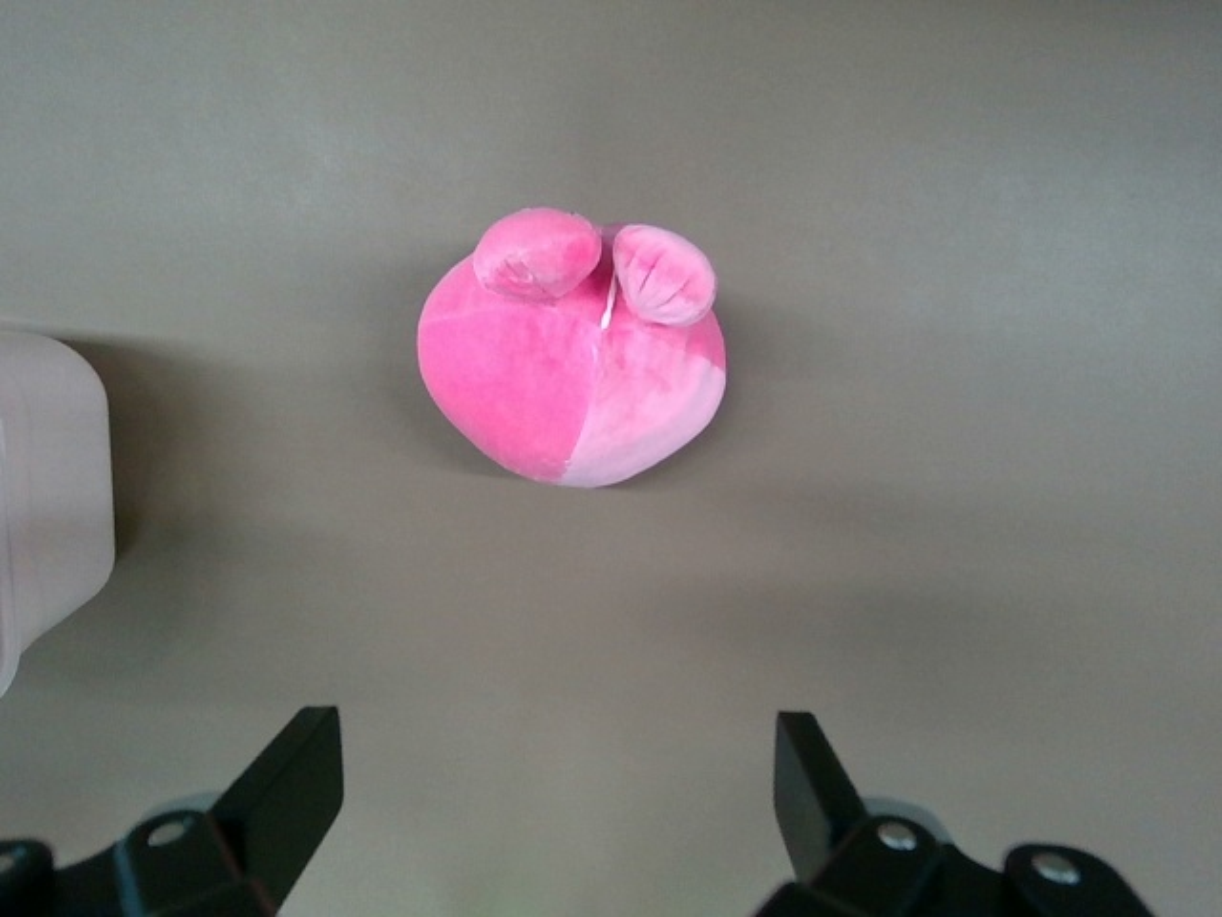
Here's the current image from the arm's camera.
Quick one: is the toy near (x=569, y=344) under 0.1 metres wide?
No
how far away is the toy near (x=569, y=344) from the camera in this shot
0.373 metres
